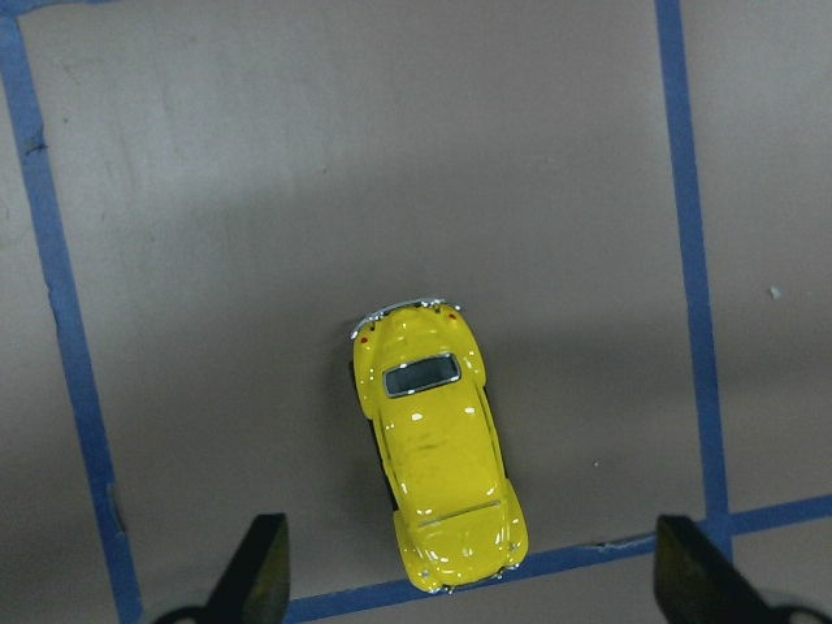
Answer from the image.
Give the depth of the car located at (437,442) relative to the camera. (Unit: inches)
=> 7.9 inches.
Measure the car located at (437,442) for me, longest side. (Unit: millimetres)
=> 100 millimetres.
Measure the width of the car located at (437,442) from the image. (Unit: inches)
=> 1.6 inches.
